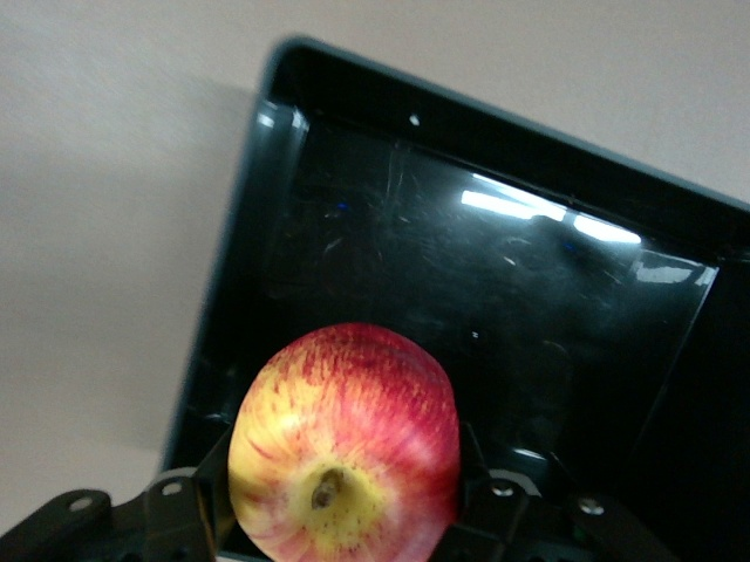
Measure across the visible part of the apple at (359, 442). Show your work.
Actual size ≈ 6.3 cm
Edge pixels: (231, 442), (458, 442)
Apparent size = 458 - 231 = 227 px
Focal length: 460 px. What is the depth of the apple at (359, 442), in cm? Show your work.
Distance = focal length × actual size / apparent size = 460 × 6.3 / 227 = 12.8 cm
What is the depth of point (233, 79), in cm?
27.3
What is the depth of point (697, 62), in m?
0.289
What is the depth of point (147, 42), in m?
0.265
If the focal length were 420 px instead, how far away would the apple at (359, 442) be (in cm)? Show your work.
Distance = focal length × actual size / apparent size = 420 × 6.3 / 227 = 11.7 cm
